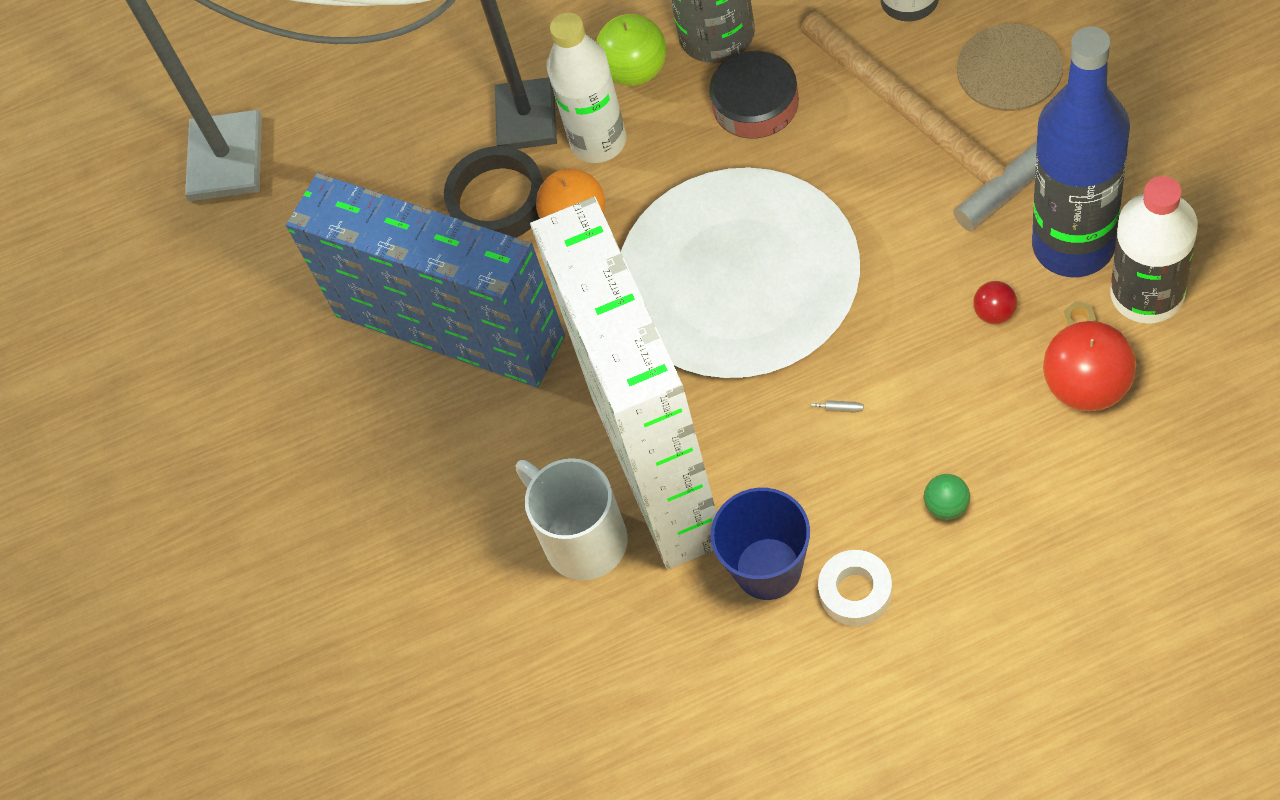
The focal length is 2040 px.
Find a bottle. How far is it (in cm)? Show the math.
Location: (584, 92)
Endpoints: (555, 95), (611, 79)
Size in pixels = sqrt((611 - 555)^2 + (95 - 79)^2) = 58 px
Physical size ≈ 5.5 cm
Depth = focal length * physical size / size in pixels = 2040 * 5.5 / 58 = 193.4 cm
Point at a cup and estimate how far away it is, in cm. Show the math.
Location: (762, 541)
Endpoints: (746, 591), (771, 488)
Size in pixels = sqrt((771 - 746)^2 + (591 - 488)^2) = 106 px
Physical size ≈ 9.0 cm
Depth = focal length * physical size / size in pixels = 2040 * 9.0 / 106 = 173.2 cm
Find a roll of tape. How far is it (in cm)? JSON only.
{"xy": [488, 163], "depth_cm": 199.7}
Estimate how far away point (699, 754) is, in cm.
170.2
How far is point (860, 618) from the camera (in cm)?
171.9
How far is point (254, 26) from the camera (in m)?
1.874
